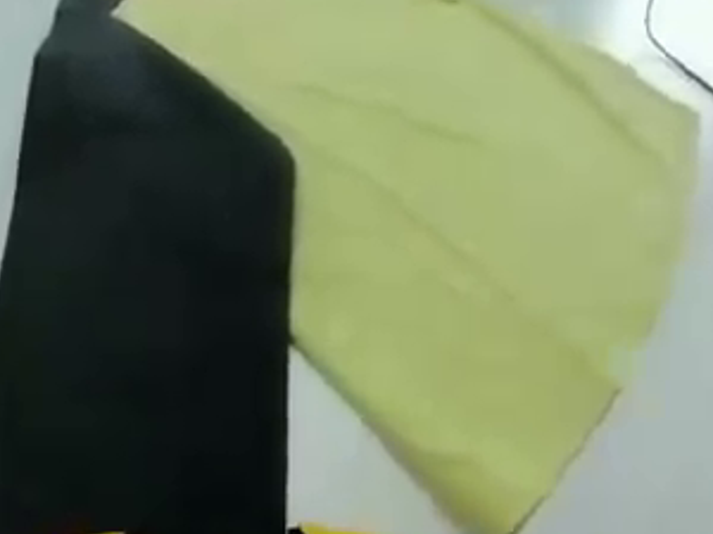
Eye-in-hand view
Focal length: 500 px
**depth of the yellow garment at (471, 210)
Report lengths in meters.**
Depth: 0.206 m.

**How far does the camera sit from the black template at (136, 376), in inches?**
5.4 in.

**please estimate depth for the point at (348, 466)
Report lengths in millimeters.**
Approximately 135 mm.

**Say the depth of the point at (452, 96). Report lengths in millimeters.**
Maybe 262 mm.

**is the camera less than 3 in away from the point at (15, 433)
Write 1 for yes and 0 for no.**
0

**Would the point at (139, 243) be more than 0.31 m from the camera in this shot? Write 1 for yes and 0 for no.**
0

